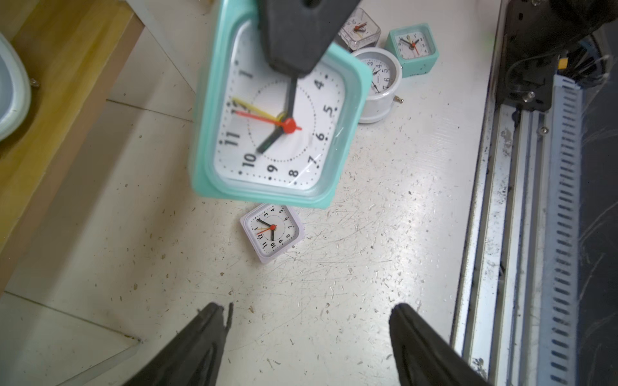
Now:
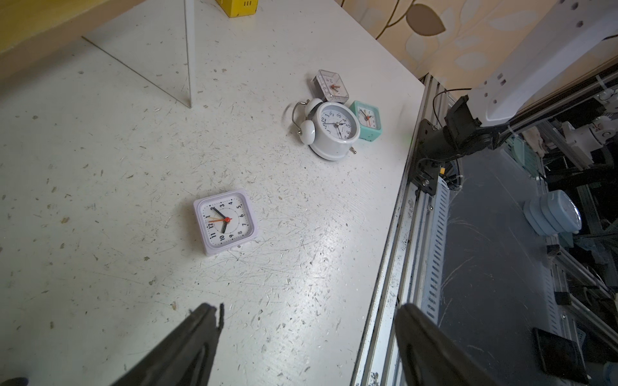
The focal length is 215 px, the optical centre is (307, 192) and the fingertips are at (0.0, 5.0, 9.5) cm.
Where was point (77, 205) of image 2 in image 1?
[166, 243]
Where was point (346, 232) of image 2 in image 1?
[411, 202]
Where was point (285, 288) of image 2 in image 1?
[348, 279]
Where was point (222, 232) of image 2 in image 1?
[271, 240]
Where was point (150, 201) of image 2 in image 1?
[212, 225]
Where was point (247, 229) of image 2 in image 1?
[294, 231]
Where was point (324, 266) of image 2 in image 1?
[389, 247]
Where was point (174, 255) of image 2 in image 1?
[241, 266]
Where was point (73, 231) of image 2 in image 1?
[170, 263]
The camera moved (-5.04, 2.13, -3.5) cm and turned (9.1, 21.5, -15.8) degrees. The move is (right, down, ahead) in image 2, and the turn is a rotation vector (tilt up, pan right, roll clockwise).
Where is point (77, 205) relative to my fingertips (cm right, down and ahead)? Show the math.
In image 1: (166, 243)
Lens distortion: small
Without the rotation = (166, 243) rotated by (-9.1, -21.5, 15.8) degrees = (-33, 237)
Parallax in x = -33 − 77 = -110 px
Pixels from centre = -33 − 307 = -340 px
Depth = (focal length × move right − pixels from centre × move ahead) / parallax = (215 × (-5.04) − (-340) × (-3.5)) / (-110) = (-1083.6 − 1190) / (-110) = -2273.6 / (-110) = 20.7 cm
Right of the camera ≈ -22.2 cm
Down from the camera ≈ 1.1 cm
From the fingertips = (right, down, depth) − fingertips = (-22.2, 1.1, 20.7) − (0.0, 5.0, 9.5) = (-22.2, -3.9, 11.2) cm
Between the fingers? no
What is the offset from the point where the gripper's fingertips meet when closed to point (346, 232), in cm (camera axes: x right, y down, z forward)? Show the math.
In image 1: (411, 202)
Lens distortion: small
Without the rotation = (411, 202) rotated by (-9.1, -21.5, 15.8) degrees = (315, 250)
Parallax in x = 315 − 346 = -31 px
Pixels from centre = 315 − 307 = 8 px
Depth = (focal length × move right − pixels from centre × move ahead) / parallax = (215 × (-5.04) − 8 × (-3.5)) / (-31) = (-1083.6 − (-28)) / (-31) = -1055.6 / (-31) = 34.1 cm
Right of the camera ≈ 6.2 cm
Down from the camera ≈ 5.9 cm
From the fingertips = (right, down, depth) − fingertips = (6.2, 5.9, 34.1) − (0.0, 5.0, 9.5) = (6.2, 0.9, 24.6) cm
Between the fingers? no
